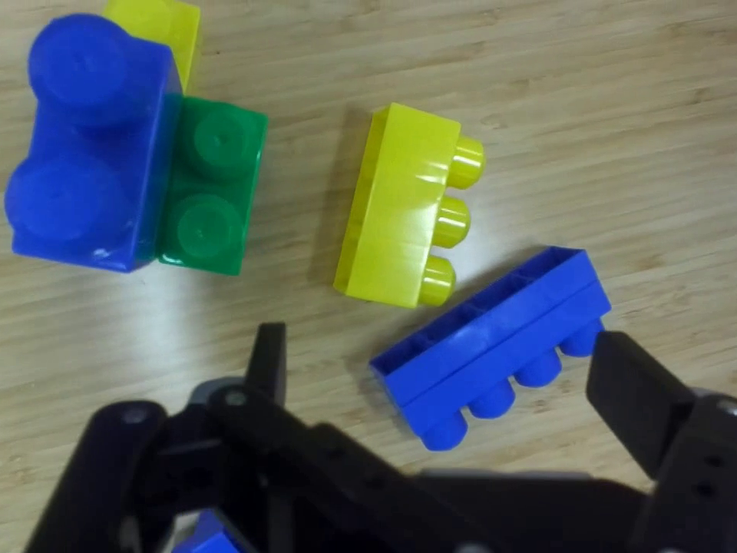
What's the depth to the long blue block at (497, 352)? Not visible? Then just say "N/A".
about 11.2 inches
Distance from camera to the yellow block at (399, 203): does it exceed 20 inches? Reply YES or NO. Not visible? Then just say "N/A".
NO
Point to a green block. Not visible? Then just say "N/A".
(216, 184)
How far is the spot at (131, 445) away from the top blue block at (88, 147)? Not visible? Then just say "N/A".
about 3.6 inches
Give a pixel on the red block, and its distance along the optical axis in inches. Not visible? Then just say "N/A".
N/A
How far from the spot at (656, 316) is the spot at (377, 66)?
about 8.8 inches
Work out how far the spot at (108, 28) is from the camera's viewpoint.
about 5.4 inches
